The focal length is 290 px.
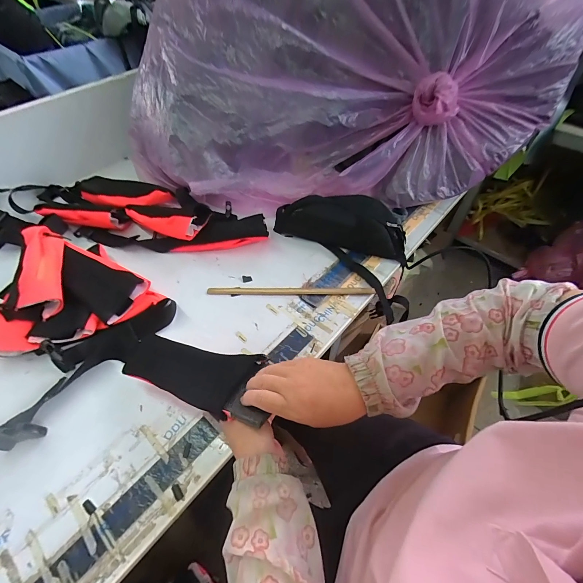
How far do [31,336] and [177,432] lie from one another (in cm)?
31.2

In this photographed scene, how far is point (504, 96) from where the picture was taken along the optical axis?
64.1 centimetres

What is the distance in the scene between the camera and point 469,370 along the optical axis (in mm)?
321

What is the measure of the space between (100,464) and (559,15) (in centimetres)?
115.7

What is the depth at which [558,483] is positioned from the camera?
19.8 cm

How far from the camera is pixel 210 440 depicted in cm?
44.2

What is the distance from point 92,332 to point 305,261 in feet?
1.413

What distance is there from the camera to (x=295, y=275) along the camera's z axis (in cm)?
63.0

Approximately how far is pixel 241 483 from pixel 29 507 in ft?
1.087

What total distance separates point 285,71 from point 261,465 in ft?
2.504

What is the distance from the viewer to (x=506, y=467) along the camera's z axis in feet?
0.749

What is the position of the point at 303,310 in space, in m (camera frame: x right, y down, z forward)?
(0.024, 0.038, 0.572)

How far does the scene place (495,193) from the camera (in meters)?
1.433

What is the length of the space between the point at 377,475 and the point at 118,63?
2.226 metres

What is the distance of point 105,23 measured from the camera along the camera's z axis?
4.866 feet

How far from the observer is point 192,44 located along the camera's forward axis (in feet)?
2.115

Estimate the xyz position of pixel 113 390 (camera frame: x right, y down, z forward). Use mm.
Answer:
(-299, 166, 489)

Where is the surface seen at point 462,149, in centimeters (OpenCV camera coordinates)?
(39.1, -32.5, 66.8)

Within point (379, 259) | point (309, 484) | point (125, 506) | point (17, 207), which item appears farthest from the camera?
point (17, 207)

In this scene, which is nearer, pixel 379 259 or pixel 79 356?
pixel 79 356

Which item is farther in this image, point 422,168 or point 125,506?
point 422,168

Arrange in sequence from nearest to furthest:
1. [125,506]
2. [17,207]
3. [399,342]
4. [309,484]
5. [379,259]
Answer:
[399,342], [125,506], [309,484], [379,259], [17,207]
